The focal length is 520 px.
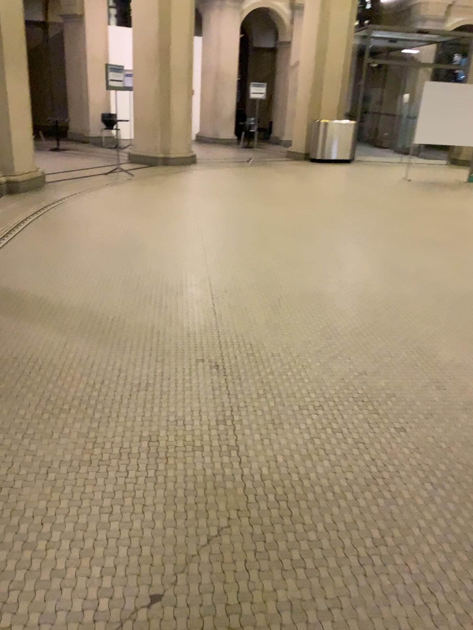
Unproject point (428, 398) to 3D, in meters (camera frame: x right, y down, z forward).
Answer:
(1.03, 0.48, 2.79)

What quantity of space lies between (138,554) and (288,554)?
51cm

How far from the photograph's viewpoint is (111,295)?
3912 millimetres

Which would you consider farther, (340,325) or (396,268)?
(396,268)

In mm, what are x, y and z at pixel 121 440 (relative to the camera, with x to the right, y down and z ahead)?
(-508, 586, 2314)

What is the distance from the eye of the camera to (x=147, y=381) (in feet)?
9.18

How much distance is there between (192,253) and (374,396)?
264 centimetres

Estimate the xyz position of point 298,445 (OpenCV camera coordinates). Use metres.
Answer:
(0.28, 0.62, 2.36)

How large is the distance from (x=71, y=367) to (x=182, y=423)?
806mm

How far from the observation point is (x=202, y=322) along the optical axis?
11.7 ft

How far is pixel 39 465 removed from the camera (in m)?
2.13

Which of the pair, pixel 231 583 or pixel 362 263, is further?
pixel 362 263

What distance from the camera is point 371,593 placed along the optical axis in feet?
5.50

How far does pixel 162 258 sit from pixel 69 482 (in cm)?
295

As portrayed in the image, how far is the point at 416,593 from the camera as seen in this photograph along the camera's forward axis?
1.69 metres

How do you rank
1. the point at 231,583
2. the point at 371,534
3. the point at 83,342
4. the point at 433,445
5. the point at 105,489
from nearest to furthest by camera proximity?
the point at 231,583
the point at 371,534
the point at 105,489
the point at 433,445
the point at 83,342

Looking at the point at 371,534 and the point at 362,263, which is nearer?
the point at 371,534

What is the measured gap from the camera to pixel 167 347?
318 centimetres

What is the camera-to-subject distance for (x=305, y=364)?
3.09 metres

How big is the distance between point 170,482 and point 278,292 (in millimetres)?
2318

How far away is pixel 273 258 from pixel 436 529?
332 cm

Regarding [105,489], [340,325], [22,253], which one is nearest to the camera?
[105,489]

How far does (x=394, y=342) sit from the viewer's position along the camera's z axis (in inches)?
136
